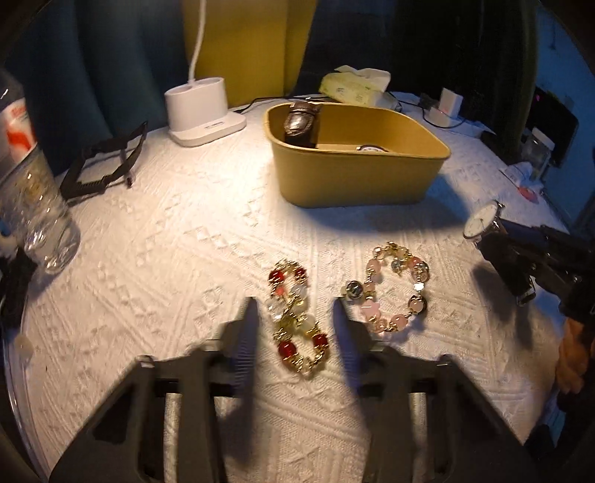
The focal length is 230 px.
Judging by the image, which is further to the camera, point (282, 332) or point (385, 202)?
point (385, 202)

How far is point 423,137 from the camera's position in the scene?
0.20m

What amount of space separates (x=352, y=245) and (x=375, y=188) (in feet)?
0.17

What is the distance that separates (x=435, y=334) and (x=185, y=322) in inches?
6.02

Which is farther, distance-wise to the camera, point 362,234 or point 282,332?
point 362,234

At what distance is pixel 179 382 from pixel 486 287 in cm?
21.1

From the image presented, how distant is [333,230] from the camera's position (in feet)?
0.55

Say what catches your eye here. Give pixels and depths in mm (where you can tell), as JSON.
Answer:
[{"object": "pink bead bracelet", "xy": [394, 290]}, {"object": "dark-strapped watch", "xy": [299, 121], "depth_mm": 151}, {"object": "white-faced wristwatch", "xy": [481, 220], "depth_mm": 113}, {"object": "tan oval box", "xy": [356, 174], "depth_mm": 155}, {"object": "water bottle", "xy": [29, 185]}, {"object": "red-and-gold bead bracelet", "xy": [297, 316]}]

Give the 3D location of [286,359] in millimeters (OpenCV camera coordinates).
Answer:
(-5, 59, 105)

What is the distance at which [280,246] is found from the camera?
0.16 meters

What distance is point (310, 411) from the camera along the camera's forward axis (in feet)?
0.30

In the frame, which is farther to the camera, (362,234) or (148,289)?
(362,234)

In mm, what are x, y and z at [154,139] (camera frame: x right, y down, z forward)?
(-218, -160, 279)

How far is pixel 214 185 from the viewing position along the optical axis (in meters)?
0.20

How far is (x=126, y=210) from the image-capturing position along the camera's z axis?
0.17 metres

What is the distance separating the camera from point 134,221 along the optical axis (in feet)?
0.55

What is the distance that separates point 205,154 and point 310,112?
0.14 metres

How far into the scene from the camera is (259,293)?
134mm
